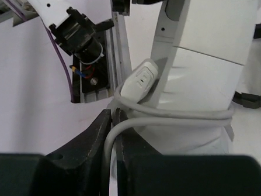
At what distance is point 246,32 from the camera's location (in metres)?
0.12

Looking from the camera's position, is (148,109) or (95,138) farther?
(148,109)

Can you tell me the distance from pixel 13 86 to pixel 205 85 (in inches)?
25.25

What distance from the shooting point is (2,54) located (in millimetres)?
728

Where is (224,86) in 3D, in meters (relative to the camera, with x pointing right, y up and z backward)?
(0.051, 0.006, -0.125)

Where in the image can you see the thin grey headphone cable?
(109,146)

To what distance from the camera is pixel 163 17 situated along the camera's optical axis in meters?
0.25

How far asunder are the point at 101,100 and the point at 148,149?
1.418ft

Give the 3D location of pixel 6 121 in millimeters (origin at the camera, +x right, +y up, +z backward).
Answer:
(-329, -62, -597)

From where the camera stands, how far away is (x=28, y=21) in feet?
2.45

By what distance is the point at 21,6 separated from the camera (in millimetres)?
734

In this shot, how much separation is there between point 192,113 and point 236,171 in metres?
0.09

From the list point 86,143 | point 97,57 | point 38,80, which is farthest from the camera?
point 38,80

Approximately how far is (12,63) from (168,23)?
0.60 metres

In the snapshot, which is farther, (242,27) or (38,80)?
(38,80)

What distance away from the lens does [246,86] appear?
408 millimetres

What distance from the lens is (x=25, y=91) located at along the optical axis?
61.7cm

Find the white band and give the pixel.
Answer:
(211, 20)

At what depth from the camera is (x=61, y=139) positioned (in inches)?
19.98
